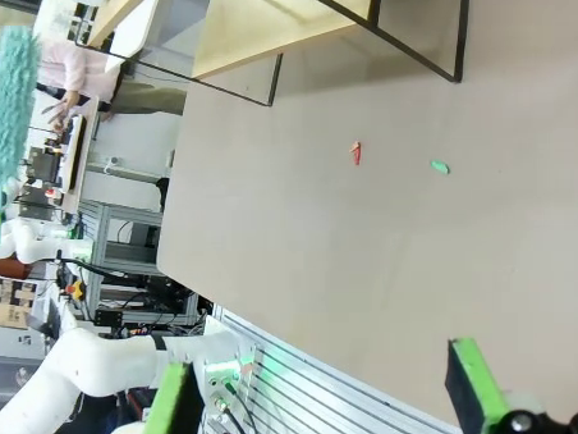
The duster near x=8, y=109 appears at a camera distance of 663 millimetres.
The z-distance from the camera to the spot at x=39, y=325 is 2727 millimetres.
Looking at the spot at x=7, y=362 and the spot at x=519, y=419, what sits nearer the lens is the spot at x=519, y=419.
